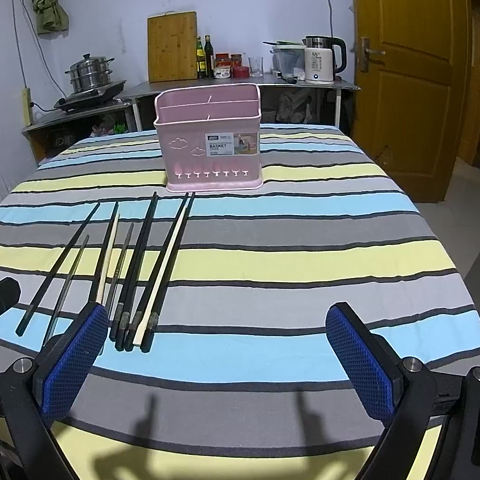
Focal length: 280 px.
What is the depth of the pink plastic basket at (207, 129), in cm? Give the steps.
Physical size ≈ 13.7 cm
Opposite edges: (159, 140), (259, 135)
Size in the image = √((259 - 159)² + (140 - 135)²) = 100 px
Depth = focal length · physical size / size in the image = 280 · 13.7 / 100 = 38.4 cm
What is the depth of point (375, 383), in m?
0.063
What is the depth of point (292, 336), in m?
0.209
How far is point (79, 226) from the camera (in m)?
0.362
